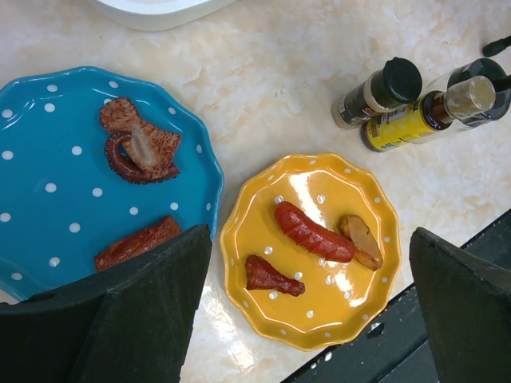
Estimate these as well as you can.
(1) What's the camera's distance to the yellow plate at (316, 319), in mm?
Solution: 354
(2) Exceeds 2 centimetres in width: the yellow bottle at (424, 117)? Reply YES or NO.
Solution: YES
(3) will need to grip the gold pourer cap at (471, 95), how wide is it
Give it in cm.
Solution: 2.7
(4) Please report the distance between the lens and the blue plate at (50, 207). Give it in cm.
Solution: 27.5
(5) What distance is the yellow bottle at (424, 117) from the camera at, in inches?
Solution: 12.1
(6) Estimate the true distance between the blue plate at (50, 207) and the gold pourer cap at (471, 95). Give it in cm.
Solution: 34.4
